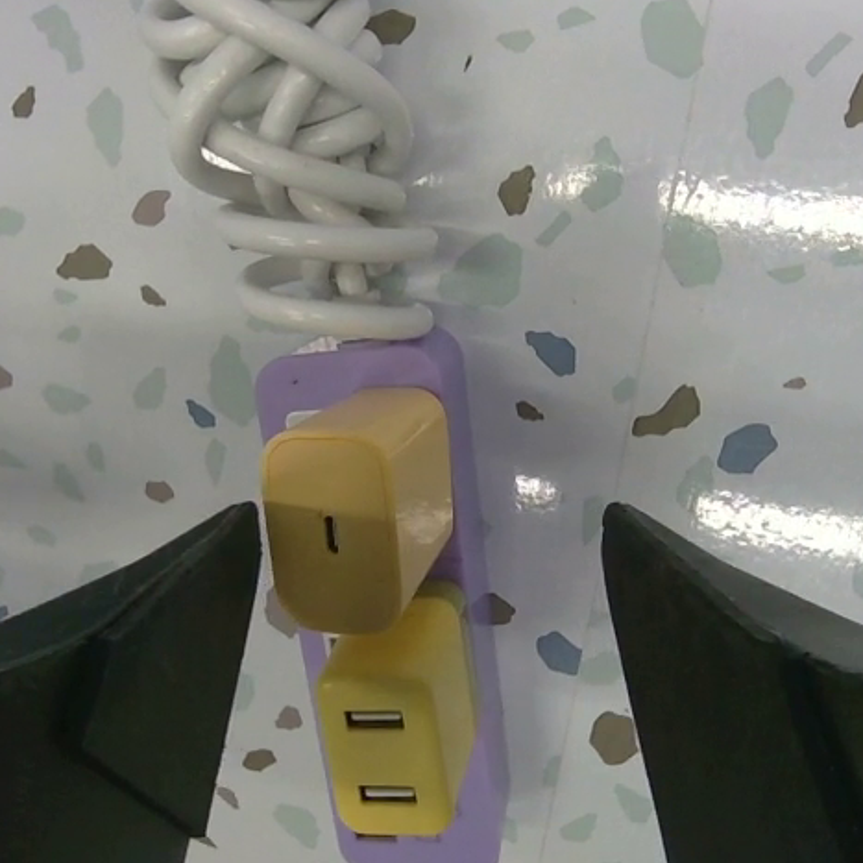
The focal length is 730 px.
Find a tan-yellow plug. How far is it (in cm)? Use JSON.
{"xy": [357, 512], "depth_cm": 13.9}
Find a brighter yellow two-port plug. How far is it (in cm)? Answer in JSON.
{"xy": [394, 729], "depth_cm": 14.7}
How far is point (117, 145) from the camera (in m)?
0.207
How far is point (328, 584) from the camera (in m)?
0.144
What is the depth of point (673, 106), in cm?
17.4
